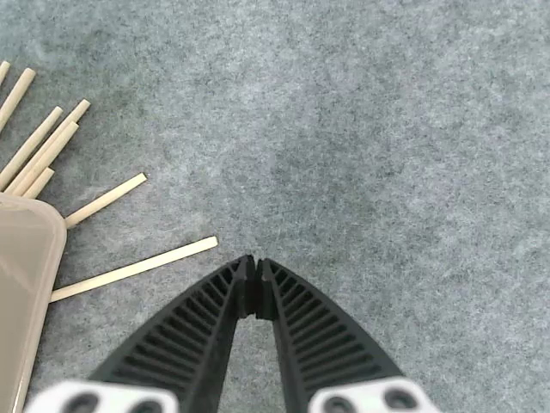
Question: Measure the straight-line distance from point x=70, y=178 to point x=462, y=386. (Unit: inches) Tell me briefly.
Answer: 8.7 in

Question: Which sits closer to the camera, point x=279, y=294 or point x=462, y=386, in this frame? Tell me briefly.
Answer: Point x=279, y=294 is nearer the lens.

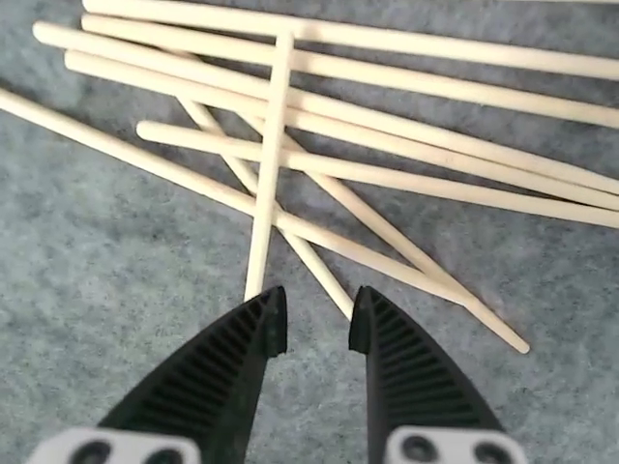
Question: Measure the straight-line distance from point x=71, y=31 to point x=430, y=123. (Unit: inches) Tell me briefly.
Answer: 4.6 in

